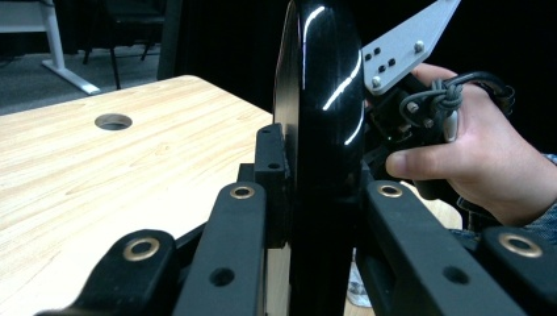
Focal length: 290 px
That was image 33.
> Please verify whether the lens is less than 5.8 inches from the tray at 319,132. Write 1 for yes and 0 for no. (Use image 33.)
1
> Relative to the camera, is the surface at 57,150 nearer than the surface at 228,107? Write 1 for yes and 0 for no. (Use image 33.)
1
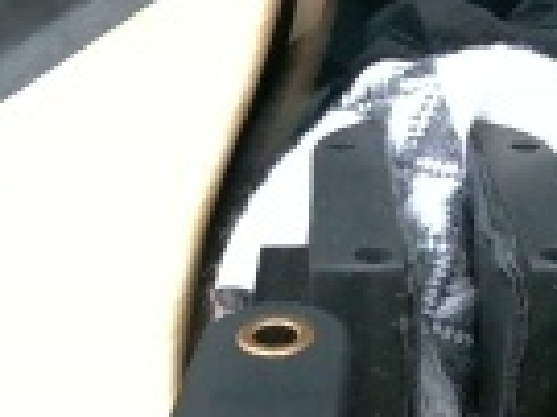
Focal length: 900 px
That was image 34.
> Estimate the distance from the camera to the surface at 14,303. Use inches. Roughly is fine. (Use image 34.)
14
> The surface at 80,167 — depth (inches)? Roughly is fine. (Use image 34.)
16
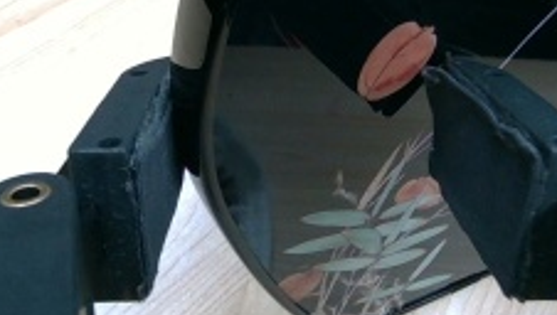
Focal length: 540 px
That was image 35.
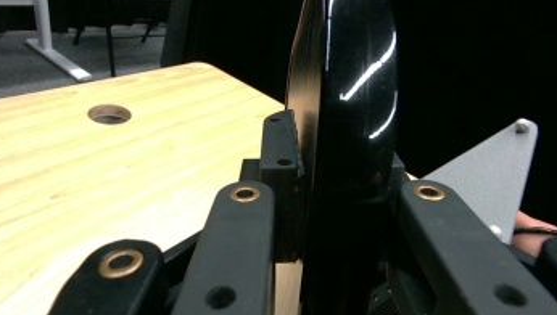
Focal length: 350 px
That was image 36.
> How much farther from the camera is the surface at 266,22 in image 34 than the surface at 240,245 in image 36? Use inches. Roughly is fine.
15
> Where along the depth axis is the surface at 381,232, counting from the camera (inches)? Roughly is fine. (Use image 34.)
3
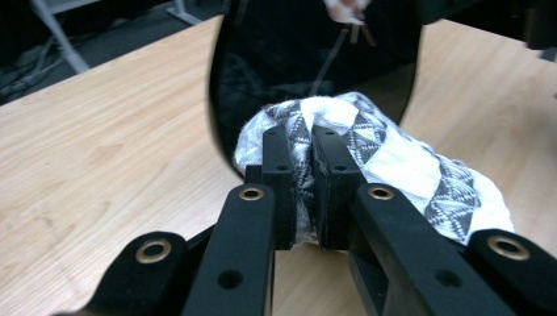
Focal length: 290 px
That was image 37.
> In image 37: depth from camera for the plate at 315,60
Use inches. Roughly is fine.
7
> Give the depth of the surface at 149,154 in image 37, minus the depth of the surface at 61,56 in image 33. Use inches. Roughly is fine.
-56
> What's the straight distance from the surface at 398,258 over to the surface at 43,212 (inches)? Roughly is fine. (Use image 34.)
13
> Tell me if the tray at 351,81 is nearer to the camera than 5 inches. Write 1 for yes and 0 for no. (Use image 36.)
1
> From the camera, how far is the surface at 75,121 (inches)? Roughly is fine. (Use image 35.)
8
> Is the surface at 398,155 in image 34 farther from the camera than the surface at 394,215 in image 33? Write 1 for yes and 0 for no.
1
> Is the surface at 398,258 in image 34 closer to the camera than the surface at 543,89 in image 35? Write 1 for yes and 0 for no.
1
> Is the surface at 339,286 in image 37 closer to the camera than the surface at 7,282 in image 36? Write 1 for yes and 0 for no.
1
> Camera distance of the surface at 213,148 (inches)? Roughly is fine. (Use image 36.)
17
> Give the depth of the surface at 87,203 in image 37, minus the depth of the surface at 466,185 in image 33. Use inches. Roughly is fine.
3
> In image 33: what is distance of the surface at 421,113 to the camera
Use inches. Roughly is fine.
7
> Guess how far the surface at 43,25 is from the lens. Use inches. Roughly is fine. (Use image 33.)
64
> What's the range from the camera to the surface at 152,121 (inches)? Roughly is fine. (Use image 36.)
18
